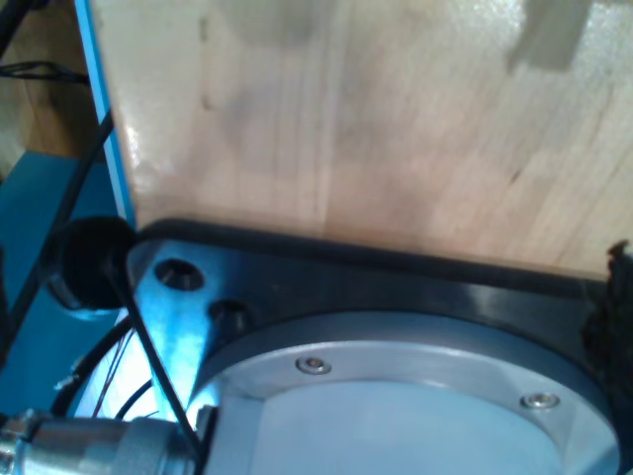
Is the separation between pixel (x=224, y=387) and the camera under 20 centimeters? True or false? true
Is the separation between pixel (x=69, y=280) and the camera under 10 centimeters? True or false? false
Is the separation between the grey metal disc at pixel (x=415, y=417) and the camera under 25 centimeters? True or false? true
Is the separation between the black base plate at pixel (x=396, y=278) and the camera under 20 centimeters? True or false? true
Is the separation between pixel (x=602, y=172) and the camera under 20 centimeters? True or false? true
